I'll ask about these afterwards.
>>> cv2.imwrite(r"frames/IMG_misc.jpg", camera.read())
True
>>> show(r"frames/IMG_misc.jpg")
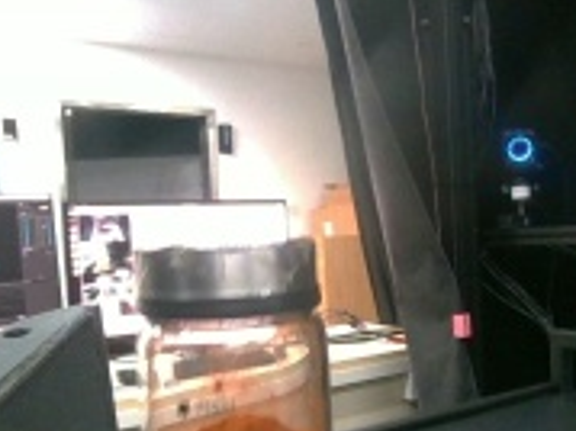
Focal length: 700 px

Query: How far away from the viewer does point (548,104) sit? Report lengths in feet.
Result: From the viewpoint of this photo, point (548,104) is 4.8ft away.
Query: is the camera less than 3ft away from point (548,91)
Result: no
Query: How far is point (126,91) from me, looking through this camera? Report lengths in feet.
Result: Looking through the camera, point (126,91) is about 14.8ft away.
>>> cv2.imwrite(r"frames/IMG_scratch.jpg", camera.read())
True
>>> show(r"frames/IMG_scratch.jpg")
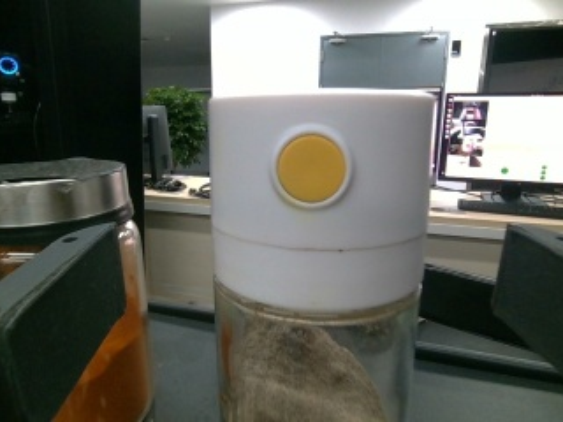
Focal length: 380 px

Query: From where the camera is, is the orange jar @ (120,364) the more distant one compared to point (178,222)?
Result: no
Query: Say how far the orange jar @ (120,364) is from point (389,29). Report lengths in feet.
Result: The Euclidean distance from the orange jar @ (120,364) to point (389,29) measures 14.2ft.
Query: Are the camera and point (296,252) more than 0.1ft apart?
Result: yes
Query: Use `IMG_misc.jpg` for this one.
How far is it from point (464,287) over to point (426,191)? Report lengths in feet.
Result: Between point (464,287) and point (426,191), the distance is 0.8ft.
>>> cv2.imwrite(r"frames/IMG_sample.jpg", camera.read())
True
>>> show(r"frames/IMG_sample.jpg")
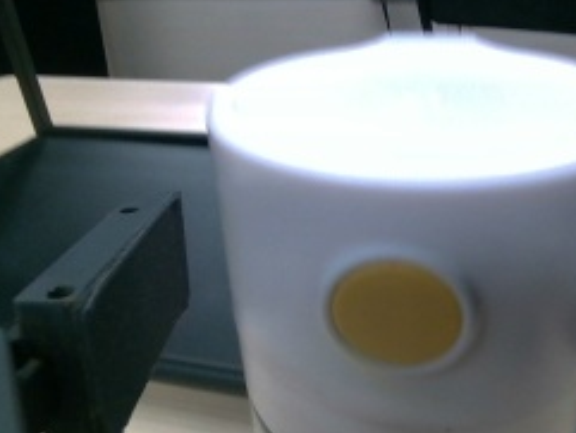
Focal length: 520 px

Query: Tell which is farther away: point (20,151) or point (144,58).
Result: Of point (20,151) and point (144,58), the camera is farther from point (144,58).
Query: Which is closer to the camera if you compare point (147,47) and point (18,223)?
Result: From the camera's viewpoint, the closer of point (147,47) and point (18,223) is point (18,223).
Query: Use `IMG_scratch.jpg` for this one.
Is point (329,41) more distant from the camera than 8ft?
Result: yes
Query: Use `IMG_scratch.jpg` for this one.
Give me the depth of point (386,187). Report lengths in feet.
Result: The z-distance from the camera to point (386,187) is 0.3ft.
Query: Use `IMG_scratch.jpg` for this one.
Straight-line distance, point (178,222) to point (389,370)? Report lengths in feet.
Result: The real-world distance between point (178,222) and point (389,370) is approximately 5.5ft.
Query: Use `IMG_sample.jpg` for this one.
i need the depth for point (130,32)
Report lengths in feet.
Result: The image puts point (130,32) at a depth of 5.7ft.
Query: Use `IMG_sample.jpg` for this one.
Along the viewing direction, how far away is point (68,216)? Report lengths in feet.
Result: Measured from the camera, point (68,216) is 1.3ft away.
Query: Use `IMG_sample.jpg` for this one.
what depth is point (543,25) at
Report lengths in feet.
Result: In camera coordinates, point (543,25) has a depth of 3.0ft.
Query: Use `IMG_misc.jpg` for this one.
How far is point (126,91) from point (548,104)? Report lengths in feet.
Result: The segment joining point (126,91) and point (548,104) has a length of 11.4ft.
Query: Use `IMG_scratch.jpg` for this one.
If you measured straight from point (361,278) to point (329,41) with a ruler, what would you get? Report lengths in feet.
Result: Point (329,41) lies at a distance from point (361,278) of about 14.4ft.
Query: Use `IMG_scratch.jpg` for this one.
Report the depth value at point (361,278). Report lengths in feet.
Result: The distance between the lens and point (361,278) is 0.3ft.
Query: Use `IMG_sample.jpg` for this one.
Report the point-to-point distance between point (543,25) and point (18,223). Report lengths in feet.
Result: Between point (543,25) and point (18,223), the distance is 3.0ft.
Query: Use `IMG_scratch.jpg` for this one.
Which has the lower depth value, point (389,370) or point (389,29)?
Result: When point (389,370) and point (389,29) are compared by distance to the camera, the closer is point (389,370).
